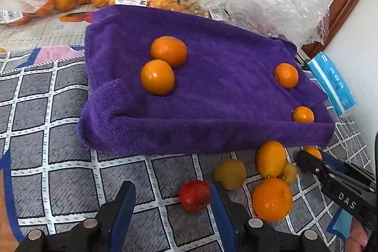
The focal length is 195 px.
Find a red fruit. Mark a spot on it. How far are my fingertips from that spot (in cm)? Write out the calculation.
Where the fingertips would meet: pixel (171, 187), depth ≈ 13.1 cm
Red fruit: pixel (195, 196), depth ≈ 13.3 cm
Ahead = object depth - fingertip depth = 13.3 - 13.1 = 0.2 cm
Right of the fingertips ≈ 1.7 cm
Down from the fingertips ≈ 0.8 cm
Distance = √(ahead² + right² + down²) = √(0.2² + 1.7² + 0.8²) = 1.9 cm
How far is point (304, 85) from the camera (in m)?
0.274
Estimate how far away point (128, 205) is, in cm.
9.8
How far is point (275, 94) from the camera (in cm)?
25.9
